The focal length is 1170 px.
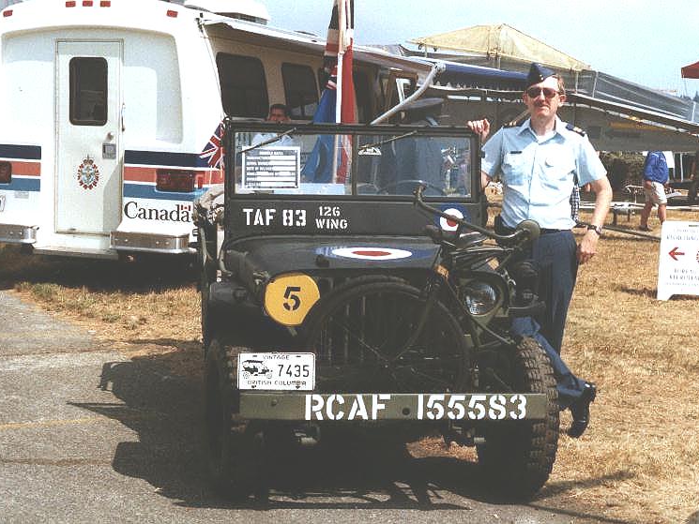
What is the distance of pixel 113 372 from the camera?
7.81 meters

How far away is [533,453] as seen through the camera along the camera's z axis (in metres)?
5.03

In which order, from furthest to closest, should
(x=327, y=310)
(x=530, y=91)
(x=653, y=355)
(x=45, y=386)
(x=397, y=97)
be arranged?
(x=397, y=97)
(x=653, y=355)
(x=45, y=386)
(x=530, y=91)
(x=327, y=310)

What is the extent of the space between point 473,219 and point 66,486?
2.56 meters

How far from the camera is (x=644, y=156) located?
3356 cm

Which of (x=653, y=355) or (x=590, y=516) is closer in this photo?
(x=590, y=516)

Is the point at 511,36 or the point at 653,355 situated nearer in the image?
the point at 653,355

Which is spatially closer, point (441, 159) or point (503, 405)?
point (503, 405)

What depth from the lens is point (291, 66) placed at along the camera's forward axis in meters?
12.4

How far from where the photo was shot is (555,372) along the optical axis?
18.9 ft

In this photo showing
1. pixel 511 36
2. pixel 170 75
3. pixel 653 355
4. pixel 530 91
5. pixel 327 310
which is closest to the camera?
pixel 327 310

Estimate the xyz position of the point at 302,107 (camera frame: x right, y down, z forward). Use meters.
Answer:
(-0.51, -1.67, 12.58)

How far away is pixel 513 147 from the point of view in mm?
6033

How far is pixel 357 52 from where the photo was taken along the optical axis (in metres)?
11.7

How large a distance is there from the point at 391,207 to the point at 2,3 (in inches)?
427

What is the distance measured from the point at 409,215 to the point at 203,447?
1627 millimetres

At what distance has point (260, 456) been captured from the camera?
16.5 ft

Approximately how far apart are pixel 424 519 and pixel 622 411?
2.45 m

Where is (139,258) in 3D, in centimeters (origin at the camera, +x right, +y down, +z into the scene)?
(-205, -4, 1139)

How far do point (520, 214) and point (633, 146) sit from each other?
13.4 metres

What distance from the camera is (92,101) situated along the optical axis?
11.2 metres

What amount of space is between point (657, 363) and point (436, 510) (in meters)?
3.96

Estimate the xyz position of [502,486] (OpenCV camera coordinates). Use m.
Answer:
(0.70, 1.02, 5.31)
